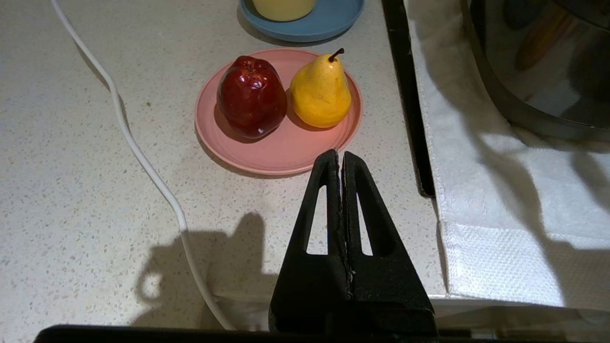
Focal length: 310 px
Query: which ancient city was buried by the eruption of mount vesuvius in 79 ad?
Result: pompeii
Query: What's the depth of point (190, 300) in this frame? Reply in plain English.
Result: Roughly 266 mm.
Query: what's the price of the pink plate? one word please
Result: unknown
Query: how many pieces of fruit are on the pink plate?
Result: two
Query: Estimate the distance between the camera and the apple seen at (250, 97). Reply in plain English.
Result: Somewhere near 305 mm.
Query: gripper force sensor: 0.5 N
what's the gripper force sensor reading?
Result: the gripper force sensor reads 0.5 N.
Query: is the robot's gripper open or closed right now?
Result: pretty much closed
